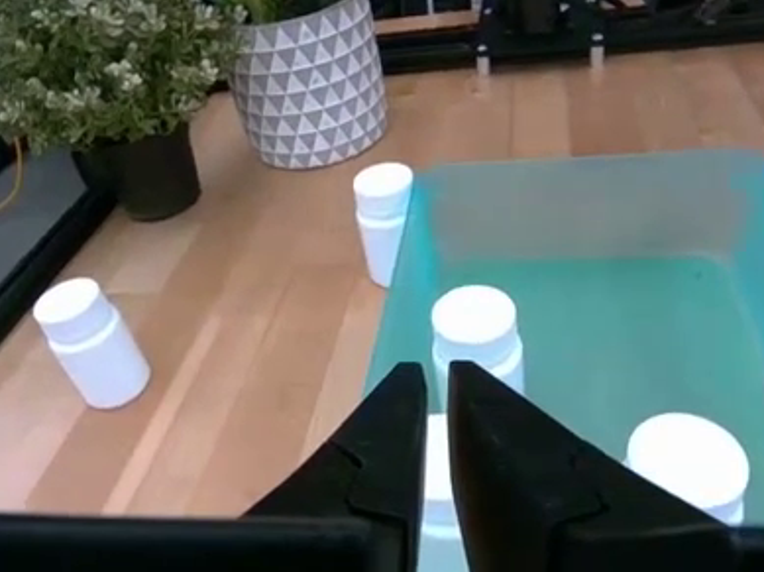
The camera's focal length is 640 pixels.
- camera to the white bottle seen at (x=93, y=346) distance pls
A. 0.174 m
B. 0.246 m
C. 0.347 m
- C
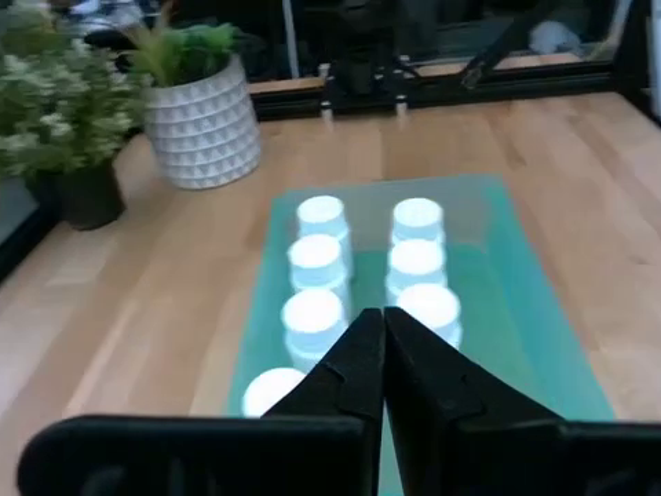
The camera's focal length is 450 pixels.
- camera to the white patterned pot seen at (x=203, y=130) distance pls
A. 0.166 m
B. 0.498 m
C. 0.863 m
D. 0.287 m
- B
